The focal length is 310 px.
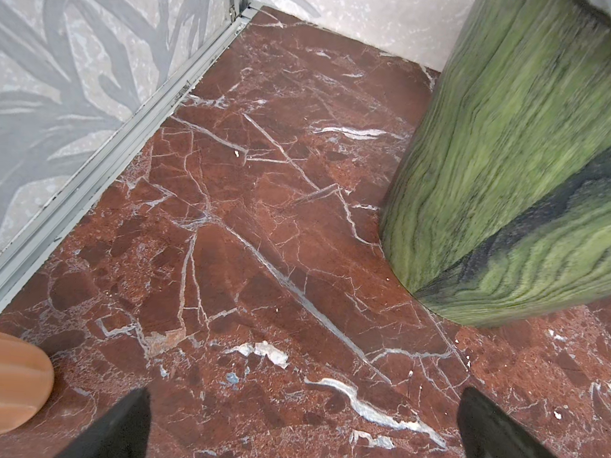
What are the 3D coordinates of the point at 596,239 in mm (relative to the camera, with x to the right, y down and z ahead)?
(146, 5, 156)

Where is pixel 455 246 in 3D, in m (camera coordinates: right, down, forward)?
(0.110, 0.012, 0.229)

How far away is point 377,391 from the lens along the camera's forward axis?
269mm

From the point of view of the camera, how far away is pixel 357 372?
274 mm

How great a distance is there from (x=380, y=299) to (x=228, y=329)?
148mm

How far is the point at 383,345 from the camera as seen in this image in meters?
0.287

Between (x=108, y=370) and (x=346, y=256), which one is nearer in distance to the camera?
(x=108, y=370)

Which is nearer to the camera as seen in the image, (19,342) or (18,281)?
(19,342)

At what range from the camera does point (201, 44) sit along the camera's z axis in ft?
1.715

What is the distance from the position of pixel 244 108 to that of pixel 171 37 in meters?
0.169

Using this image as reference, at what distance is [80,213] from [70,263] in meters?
0.052

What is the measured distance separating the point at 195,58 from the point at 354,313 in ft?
1.473

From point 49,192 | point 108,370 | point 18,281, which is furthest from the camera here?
point 49,192

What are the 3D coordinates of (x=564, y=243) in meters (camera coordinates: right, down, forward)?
(0.140, 0.008, 0.168)

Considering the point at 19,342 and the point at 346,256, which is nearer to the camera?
the point at 19,342

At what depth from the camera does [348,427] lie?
25.3 centimetres

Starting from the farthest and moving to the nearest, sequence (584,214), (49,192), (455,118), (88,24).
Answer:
(49,192) > (88,24) > (455,118) > (584,214)

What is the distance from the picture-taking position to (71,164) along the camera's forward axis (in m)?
0.370

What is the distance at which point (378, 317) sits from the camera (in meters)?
0.299

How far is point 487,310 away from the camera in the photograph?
259 mm

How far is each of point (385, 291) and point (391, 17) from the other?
417 millimetres

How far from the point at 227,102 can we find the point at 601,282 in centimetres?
39.7

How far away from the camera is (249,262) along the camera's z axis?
12.07 inches
